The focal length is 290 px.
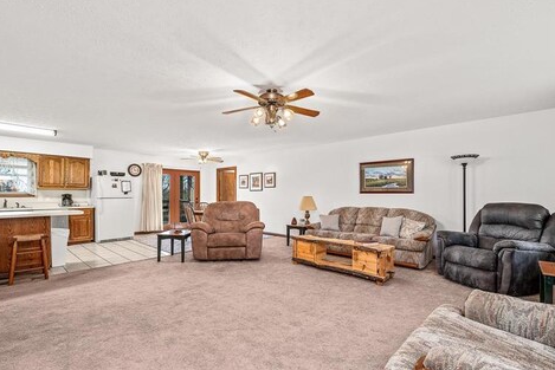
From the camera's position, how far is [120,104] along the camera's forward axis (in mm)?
3864

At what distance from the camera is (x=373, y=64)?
2.69 m

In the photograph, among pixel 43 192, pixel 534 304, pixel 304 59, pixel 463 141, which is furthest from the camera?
pixel 43 192

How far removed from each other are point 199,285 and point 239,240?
1.40 m

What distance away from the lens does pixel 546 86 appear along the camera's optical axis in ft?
11.0

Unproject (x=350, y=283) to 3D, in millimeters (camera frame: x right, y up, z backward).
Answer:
(975, -1310, -3884)

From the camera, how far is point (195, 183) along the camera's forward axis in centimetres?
995

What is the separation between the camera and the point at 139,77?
297 cm

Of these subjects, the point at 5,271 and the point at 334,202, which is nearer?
the point at 5,271

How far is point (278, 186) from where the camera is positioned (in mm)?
7987

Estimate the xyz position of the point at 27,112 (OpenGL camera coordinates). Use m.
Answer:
(-3.64, 1.05, -4.19)

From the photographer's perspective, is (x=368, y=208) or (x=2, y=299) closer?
(x=2, y=299)

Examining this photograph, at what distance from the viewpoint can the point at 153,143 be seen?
6.68m

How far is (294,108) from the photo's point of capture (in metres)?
3.39

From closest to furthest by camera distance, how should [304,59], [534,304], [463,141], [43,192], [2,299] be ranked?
[534,304]
[304,59]
[2,299]
[463,141]
[43,192]

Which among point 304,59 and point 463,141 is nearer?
point 304,59

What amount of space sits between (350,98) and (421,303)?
2504 mm

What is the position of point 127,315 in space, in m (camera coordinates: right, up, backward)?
(-1.47, -1.27, -2.80)

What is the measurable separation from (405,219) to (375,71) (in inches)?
127

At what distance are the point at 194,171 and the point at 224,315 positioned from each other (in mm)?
7610

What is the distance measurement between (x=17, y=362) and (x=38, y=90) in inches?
112

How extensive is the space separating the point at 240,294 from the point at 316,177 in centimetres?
430

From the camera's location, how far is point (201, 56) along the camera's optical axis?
8.27ft
